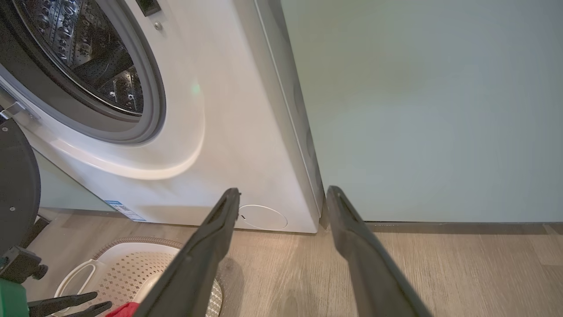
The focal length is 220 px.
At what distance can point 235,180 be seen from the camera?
0.378m

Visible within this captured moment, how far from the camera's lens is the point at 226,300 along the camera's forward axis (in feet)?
1.451

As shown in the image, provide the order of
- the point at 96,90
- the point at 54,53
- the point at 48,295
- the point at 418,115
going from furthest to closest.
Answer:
the point at 48,295 → the point at 96,90 → the point at 54,53 → the point at 418,115

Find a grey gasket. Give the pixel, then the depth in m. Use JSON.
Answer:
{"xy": [149, 88], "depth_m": 0.289}

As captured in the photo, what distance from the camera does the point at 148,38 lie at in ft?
0.785

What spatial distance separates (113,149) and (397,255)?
60.7 cm

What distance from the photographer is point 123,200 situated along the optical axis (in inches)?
22.57

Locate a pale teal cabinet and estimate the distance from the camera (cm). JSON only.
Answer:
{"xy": [418, 110], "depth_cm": 22.6}

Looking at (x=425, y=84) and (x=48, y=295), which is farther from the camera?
(x=48, y=295)

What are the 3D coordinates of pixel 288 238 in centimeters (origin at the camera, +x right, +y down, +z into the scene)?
(1.9, 19.3, 50.8)

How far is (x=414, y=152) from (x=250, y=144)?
0.214m

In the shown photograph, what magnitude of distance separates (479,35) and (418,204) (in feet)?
0.819

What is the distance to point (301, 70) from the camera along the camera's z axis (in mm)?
219

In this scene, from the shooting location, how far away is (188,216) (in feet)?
1.805

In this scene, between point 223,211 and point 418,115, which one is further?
point 418,115

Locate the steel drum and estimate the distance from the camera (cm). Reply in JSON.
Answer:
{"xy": [88, 57], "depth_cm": 48.6}

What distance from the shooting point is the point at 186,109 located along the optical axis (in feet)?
0.998

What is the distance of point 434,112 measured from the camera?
0.224 meters

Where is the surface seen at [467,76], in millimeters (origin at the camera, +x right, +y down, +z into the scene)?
(174, -75, 192)

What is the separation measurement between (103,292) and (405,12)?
27.64 inches

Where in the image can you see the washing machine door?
[15,176]
